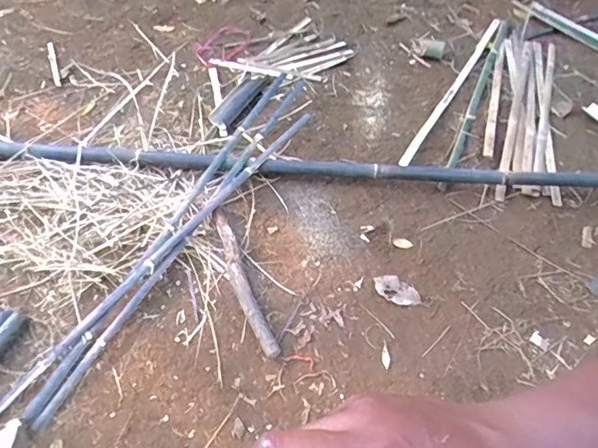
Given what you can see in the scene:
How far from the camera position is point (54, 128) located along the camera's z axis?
6.673ft

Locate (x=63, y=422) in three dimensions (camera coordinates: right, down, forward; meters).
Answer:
(-0.646, 0.546, 1.357)

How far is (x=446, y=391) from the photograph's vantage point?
133.8cm

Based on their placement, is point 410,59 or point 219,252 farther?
point 410,59

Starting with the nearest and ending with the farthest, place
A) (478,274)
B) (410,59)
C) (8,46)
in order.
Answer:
1. (478,274)
2. (410,59)
3. (8,46)

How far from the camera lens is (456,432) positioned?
0.677 ft

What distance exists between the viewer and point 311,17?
2455mm

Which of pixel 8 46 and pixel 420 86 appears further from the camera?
pixel 8 46

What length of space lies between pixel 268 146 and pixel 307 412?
3.147ft

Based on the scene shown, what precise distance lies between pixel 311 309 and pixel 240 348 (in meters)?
0.241

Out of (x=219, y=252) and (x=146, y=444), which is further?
(x=219, y=252)

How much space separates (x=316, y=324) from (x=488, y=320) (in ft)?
1.637

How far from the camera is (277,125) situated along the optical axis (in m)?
1.900

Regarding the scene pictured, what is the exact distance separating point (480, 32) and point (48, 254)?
2.074 metres

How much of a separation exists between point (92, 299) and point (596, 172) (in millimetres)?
1628

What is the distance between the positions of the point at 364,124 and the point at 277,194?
0.470 meters

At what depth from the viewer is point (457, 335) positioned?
1409 mm

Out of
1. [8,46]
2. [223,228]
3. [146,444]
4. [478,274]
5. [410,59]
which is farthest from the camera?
[8,46]

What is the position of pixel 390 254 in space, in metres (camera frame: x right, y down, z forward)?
(0.296, 0.099, 1.597)

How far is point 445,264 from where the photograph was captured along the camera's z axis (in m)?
1.548

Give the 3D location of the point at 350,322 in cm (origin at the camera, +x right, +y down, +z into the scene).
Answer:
(15.4, 29.3, 147.4)

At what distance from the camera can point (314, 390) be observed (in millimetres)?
1367

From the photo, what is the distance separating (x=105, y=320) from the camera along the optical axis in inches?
59.91
